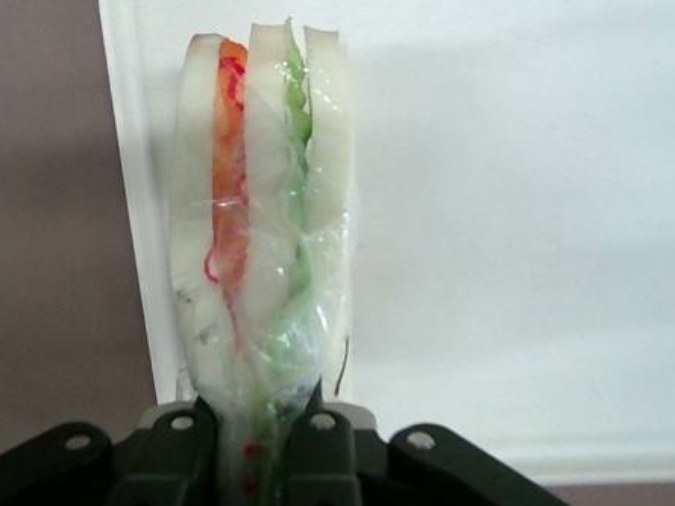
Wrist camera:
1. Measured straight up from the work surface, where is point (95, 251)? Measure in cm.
around 0.0 centimeters
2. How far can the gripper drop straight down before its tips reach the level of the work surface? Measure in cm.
around 11.4 centimeters
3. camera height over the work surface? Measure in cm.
around 25.8 centimeters
